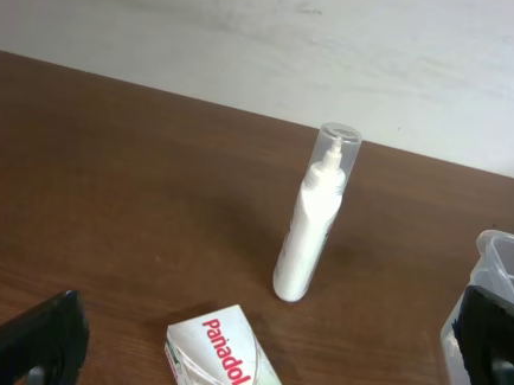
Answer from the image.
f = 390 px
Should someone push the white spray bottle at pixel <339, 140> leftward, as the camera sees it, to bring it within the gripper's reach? Yes
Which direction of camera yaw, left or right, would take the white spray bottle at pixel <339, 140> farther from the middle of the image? Left
